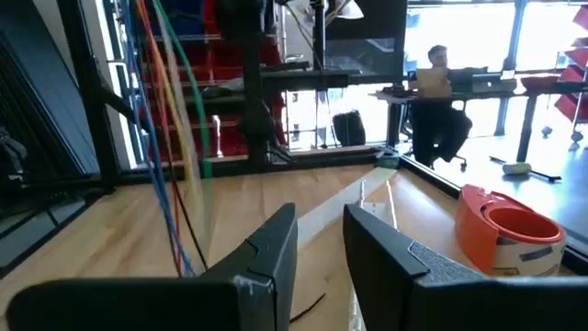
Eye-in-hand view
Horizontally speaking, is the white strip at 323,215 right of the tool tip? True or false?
true
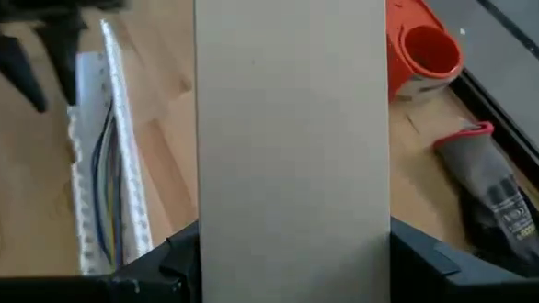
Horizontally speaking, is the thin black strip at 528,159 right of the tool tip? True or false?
true
